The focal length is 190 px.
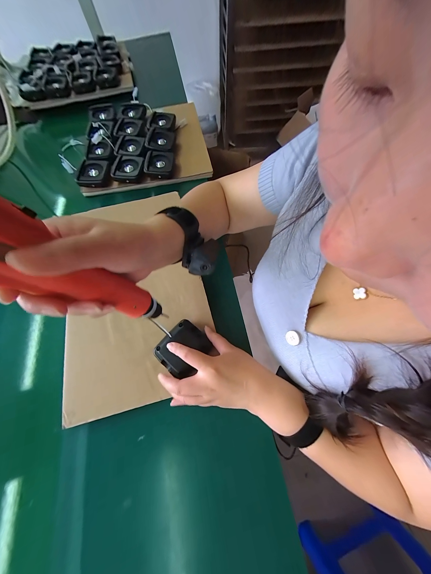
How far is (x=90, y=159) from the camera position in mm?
435

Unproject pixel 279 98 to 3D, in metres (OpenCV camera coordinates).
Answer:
(0.411, -1.212, 1.203)

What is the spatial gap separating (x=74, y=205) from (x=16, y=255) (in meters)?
1.325

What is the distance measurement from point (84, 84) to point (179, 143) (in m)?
0.404

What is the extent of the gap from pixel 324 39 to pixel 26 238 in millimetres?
1945

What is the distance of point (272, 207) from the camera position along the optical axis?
267mm

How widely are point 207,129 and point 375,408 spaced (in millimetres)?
1777

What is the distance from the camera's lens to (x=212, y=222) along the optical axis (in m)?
0.330

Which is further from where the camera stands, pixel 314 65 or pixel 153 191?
pixel 314 65

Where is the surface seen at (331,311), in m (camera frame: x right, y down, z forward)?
(0.136, 0.029, 0.219)

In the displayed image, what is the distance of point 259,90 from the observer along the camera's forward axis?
1.158 m

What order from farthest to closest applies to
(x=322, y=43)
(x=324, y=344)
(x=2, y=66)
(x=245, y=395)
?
(x=322, y=43), (x=2, y=66), (x=245, y=395), (x=324, y=344)

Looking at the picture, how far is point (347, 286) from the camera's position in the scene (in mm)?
207

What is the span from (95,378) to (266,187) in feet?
1.188

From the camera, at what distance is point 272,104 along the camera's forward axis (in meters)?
1.219

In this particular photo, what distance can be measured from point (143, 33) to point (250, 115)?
728mm

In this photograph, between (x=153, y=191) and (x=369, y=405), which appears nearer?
(x=369, y=405)

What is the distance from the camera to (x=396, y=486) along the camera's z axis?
204mm

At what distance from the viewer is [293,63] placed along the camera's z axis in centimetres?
111.6

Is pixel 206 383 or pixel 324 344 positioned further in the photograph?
pixel 206 383

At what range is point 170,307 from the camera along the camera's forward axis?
0.323 metres

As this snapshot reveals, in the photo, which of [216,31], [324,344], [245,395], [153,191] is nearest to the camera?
[324,344]

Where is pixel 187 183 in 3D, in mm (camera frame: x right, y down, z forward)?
(-67, -252, 454)
